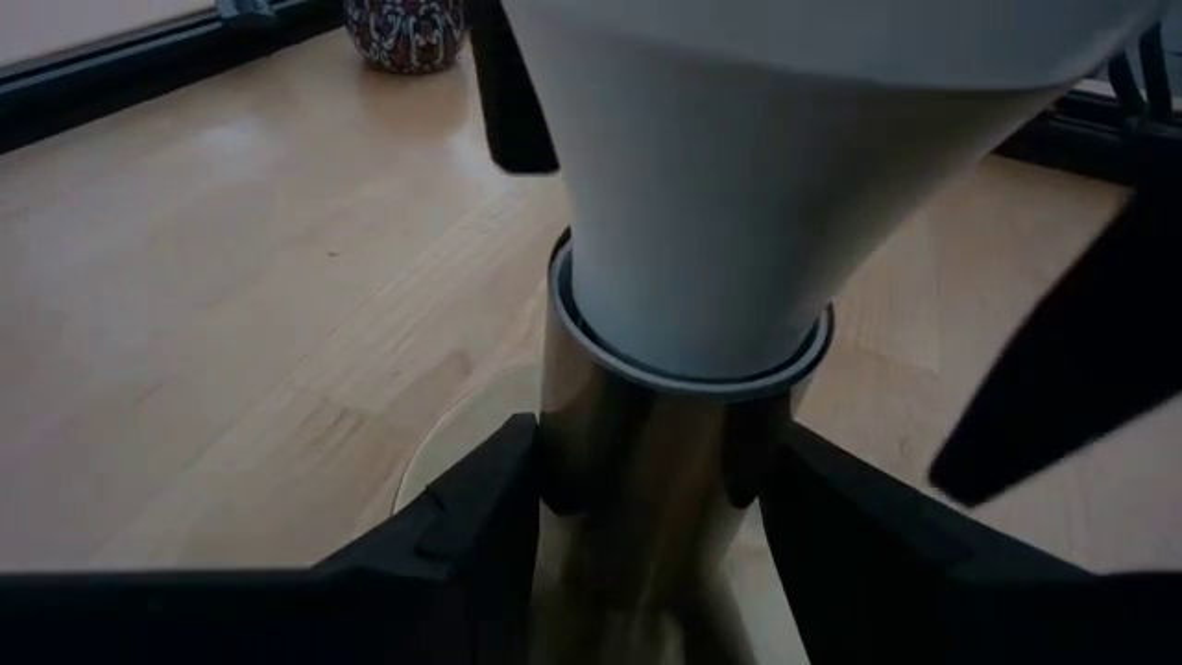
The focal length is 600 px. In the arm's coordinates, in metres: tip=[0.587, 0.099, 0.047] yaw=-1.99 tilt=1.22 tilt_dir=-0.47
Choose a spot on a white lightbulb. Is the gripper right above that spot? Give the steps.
White lightbulb: at (741, 185)
Where the gripper would land: (629, 518)
Offset right in the image ≈ -0.005 m, ignoring height (the point only appears right of the landing spot because of the viewpoint)
Offset up in the image ≈ -0.024 m, ignoring height (the point only appears above the landing spot because of the viewpoint)
Image right, in the arm's axes = (cos(yaw), sin(yaw)) = (cos(-1.99), sin(-1.99)) = (-0.407, -0.913)
Image up, in the arm's axes = (-sin(yaw), cos(yaw)) = (0.913, -0.407)
Move = offset right · image right + offset up · image up = -0.005 · (-0.407, -0.913) + (-0.024) · (0.913, -0.407) = (-0.020, 0.014) m
Target = tip + move = (0.587, 0.099) + (-0.020, 0.014) = (0.567, 0.113) m
Length of the move = √((-0.020)² + 0.014²) = 0.024 m
Lined up (within 0.02 m)? 0.024 ≥ 0.02, so no
